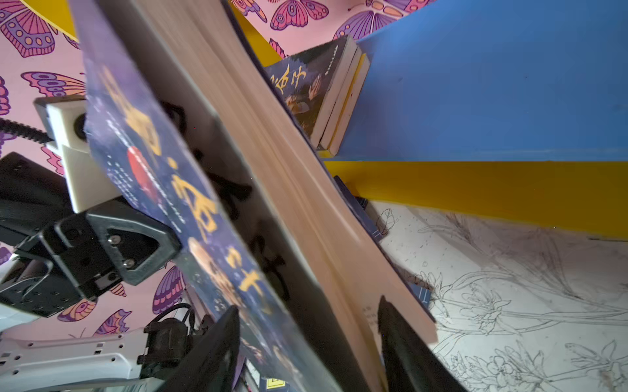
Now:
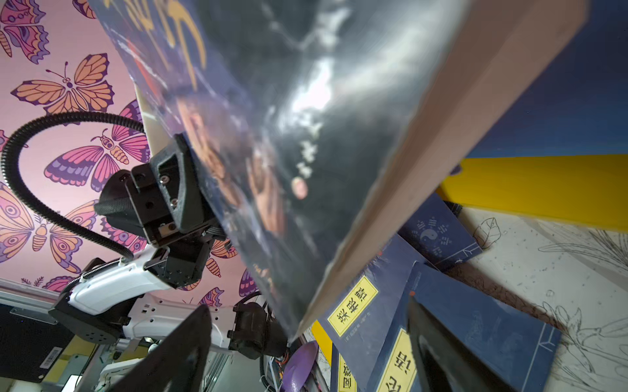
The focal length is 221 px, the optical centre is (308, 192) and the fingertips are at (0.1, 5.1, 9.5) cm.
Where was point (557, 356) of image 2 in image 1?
[429, 310]
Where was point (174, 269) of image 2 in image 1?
[47, 291]
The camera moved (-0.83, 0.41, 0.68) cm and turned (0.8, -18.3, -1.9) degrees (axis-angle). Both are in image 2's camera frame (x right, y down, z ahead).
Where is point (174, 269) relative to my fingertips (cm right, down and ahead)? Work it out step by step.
In image 1: (47, 291)
Lens distortion: small
Corrected for the turn = (47, 291) rotated by (-0.8, 18.3, 1.9) degrees = (170, 264)
Parallax in y = 264 - 269 = -5 px, too small to triangulate
Depth by eye: about 28.2 cm
Right of the camera: about -17.1 cm
Down from the camera: about 9.3 cm
Offset = (right, down, depth) - fingertips = (-17.1, 9.3, 28.2) - (0.1, 5.1, 9.5) = (-17.2, 4.2, 18.7) cm
Between the fingers? no
